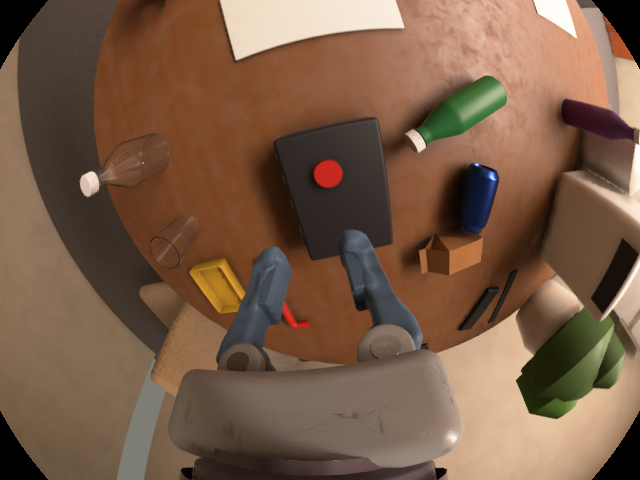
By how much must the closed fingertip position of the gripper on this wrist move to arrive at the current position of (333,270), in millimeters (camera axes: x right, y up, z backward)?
(31, -54, -324)

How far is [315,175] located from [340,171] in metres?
0.032

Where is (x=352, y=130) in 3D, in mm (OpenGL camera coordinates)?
(41, 137, -248)

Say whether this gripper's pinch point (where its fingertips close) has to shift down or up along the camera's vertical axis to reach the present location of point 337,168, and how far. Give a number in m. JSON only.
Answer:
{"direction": "up", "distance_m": 0.099}

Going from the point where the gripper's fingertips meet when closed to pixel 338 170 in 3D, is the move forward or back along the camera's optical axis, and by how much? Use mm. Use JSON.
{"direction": "forward", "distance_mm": 144}

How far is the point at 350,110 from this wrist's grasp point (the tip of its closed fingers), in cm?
26.3

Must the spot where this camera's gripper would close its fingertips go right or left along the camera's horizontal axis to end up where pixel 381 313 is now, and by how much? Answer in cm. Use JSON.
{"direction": "right", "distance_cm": 2.5}

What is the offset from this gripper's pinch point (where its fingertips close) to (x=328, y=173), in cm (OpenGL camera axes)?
(1.4, 9.4, -14.6)

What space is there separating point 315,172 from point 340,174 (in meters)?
0.032

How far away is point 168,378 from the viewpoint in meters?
0.500

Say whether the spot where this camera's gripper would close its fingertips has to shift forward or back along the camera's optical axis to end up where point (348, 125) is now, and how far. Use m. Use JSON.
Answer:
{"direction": "forward", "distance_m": 0.122}

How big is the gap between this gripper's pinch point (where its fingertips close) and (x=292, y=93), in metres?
0.269

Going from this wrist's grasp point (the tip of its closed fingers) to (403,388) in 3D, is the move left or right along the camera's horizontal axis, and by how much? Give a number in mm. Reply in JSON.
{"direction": "right", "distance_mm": 20}

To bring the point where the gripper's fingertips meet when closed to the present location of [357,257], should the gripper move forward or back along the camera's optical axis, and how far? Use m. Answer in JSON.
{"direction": "back", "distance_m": 0.024}

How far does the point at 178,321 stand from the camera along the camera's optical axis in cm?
67.1

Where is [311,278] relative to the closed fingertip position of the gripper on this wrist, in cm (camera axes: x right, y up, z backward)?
(-1.4, -7.2, -33.5)

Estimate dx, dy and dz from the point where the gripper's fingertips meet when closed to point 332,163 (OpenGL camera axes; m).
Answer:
(0.019, 0.105, -0.139)

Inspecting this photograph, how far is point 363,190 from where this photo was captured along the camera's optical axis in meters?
0.292

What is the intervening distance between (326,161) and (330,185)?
3.3 centimetres

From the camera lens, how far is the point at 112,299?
1732 mm
